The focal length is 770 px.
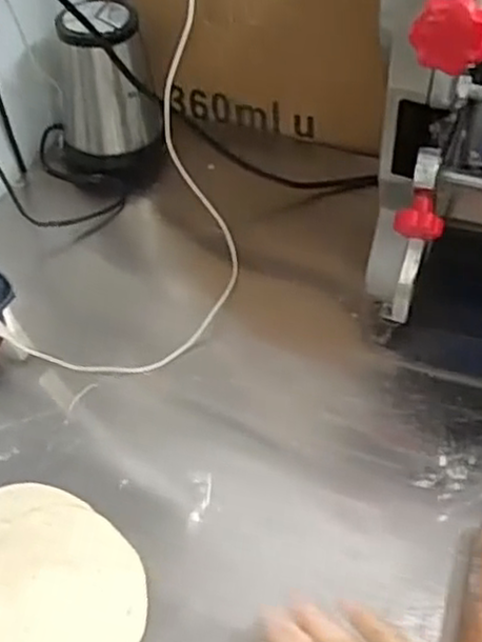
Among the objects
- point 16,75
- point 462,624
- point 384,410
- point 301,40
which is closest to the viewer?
point 462,624

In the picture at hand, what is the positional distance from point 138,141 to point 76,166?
7.4 centimetres

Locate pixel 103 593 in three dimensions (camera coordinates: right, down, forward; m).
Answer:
(-0.094, 0.185, 0.528)

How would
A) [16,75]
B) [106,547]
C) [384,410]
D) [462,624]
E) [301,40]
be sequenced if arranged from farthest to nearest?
[301,40]
[16,75]
[384,410]
[106,547]
[462,624]

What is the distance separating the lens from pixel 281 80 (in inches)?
37.25

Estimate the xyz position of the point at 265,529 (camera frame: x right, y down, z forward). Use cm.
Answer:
(1.8, 15.3, 57.2)

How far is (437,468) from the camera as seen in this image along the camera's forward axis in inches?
23.66

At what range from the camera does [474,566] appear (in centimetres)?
52.6

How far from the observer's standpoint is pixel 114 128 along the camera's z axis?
32.39 inches

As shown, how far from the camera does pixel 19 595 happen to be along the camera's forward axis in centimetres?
52.6

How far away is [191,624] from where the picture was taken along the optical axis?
519 millimetres

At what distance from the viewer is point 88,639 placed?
51.3 centimetres

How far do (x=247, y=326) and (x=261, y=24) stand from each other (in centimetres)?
35.6

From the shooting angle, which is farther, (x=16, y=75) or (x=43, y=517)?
(x=16, y=75)

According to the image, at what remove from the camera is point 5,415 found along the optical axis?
0.70 meters

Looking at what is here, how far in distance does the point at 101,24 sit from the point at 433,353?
48.8 centimetres

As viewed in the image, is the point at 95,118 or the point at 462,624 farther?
the point at 95,118

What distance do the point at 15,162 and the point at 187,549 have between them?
0.48 m

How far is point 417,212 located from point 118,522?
31.6cm

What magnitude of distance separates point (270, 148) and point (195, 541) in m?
0.50

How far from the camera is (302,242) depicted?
0.91 m

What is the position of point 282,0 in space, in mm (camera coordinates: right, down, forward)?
(44, -340, 815)

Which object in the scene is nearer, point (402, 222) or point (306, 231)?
point (402, 222)
